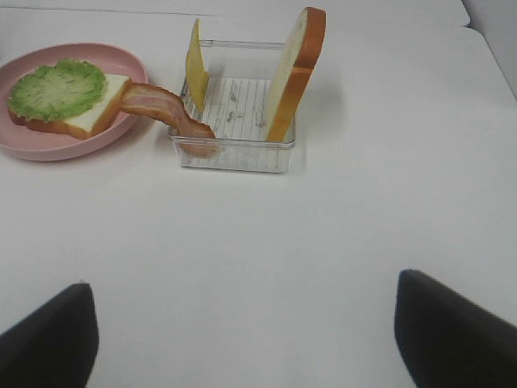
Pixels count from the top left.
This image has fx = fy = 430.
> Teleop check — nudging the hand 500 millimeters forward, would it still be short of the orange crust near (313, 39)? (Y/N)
N
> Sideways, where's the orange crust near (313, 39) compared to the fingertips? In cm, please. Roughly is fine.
Right by 8 centimeters
